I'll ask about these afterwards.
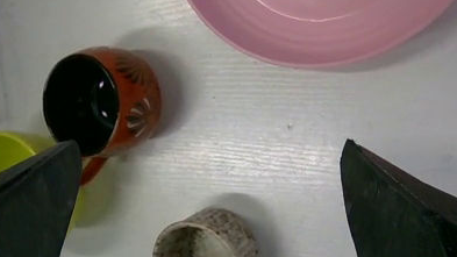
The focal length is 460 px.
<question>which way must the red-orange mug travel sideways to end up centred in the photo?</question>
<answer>right</answer>
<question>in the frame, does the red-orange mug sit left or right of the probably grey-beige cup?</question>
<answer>left</answer>
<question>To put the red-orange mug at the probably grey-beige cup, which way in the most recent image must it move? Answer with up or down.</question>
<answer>down</answer>
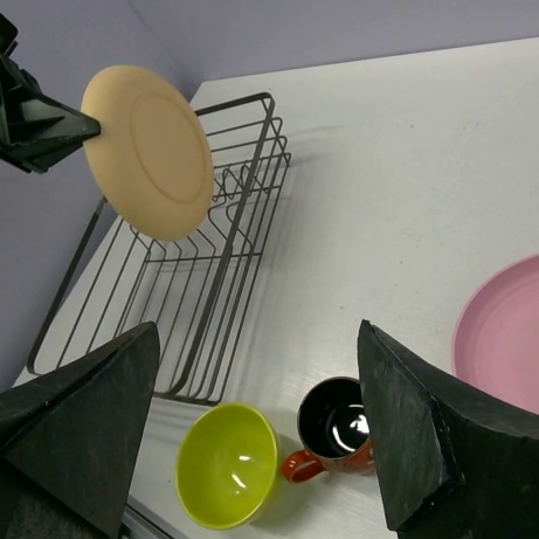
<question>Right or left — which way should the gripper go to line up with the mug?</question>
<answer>right</answer>
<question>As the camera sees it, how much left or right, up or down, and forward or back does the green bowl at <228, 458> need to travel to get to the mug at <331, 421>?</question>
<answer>0.100 meters right, 0.046 meters up and 0.027 meters back</answer>
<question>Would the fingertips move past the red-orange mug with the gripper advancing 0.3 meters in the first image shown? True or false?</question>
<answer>true</answer>
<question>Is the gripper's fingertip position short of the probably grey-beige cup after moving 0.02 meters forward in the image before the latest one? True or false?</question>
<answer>true</answer>
